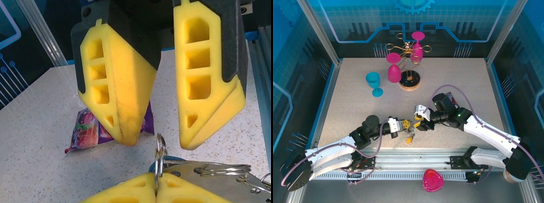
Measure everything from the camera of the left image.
How should I move, left or right, to get my gripper in line with the purple snack packet at (87, 132)? Tell me briefly. I'm going with left.
How far in the gripper's pointing direction does the purple snack packet at (87, 132) lie beyond the fingertips in meters? Round it. Tell me briefly. Looks like 0.26m.
